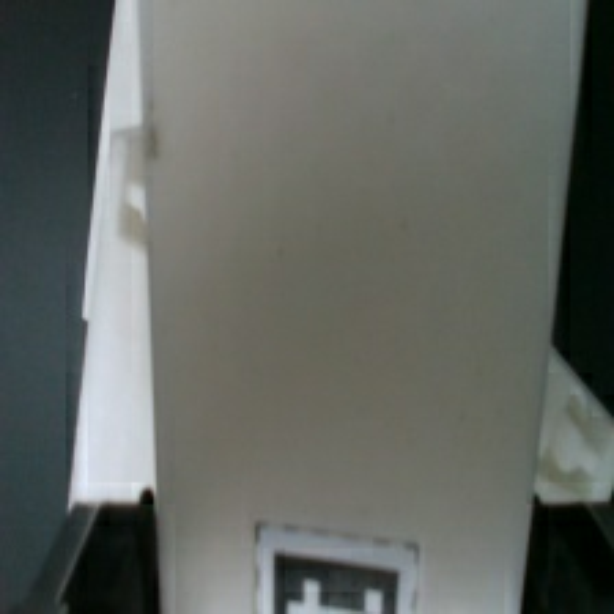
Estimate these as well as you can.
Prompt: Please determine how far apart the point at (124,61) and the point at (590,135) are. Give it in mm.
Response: I get 225mm.

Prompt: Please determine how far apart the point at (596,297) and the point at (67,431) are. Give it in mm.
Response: I get 295mm.

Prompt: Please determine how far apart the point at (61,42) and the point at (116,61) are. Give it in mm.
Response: I get 34mm.

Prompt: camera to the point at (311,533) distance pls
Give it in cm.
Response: It's about 6.4cm away.

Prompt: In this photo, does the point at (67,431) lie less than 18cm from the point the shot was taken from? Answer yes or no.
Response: No.

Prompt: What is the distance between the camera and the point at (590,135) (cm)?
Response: Maybe 21.2cm.

